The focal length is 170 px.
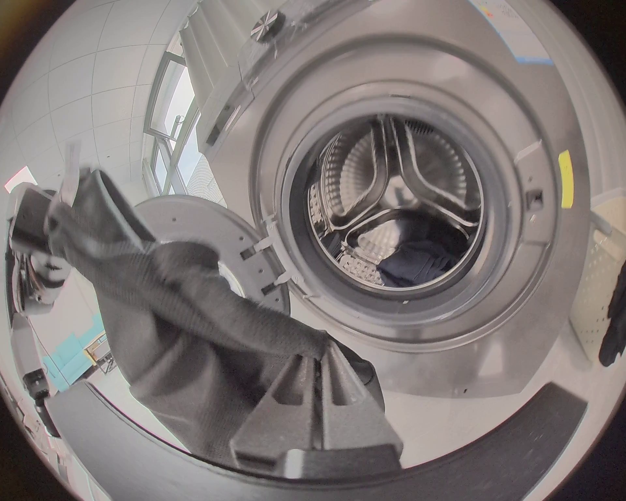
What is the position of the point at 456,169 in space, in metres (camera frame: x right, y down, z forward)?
(0.356, -0.201, 0.318)

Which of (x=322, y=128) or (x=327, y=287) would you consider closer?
(x=322, y=128)

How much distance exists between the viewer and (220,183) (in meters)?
0.33

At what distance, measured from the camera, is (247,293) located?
0.968ft

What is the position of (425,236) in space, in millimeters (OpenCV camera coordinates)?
(329, -39, 439)

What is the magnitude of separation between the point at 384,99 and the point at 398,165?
0.29 m

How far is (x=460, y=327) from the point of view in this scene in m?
0.20

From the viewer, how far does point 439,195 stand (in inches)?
14.05

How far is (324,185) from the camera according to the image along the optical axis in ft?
1.75

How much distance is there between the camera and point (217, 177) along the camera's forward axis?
0.33m

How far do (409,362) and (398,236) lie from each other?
0.34 m

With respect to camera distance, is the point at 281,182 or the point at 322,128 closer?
the point at 322,128

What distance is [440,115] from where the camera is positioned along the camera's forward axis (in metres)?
0.11

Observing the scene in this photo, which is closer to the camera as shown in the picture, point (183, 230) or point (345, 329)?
point (183, 230)

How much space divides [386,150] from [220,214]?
1.351 ft

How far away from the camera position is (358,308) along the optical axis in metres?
0.29

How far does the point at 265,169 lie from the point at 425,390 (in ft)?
1.93

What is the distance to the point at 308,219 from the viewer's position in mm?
339

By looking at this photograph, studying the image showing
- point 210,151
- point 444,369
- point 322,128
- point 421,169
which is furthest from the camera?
point 421,169

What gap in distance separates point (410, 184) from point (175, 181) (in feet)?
9.74

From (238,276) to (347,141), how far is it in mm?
467

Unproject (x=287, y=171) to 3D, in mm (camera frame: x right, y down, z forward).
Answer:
(-37, -114, 231)

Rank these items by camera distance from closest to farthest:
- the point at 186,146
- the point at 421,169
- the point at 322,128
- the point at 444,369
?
the point at 322,128 → the point at 444,369 → the point at 421,169 → the point at 186,146
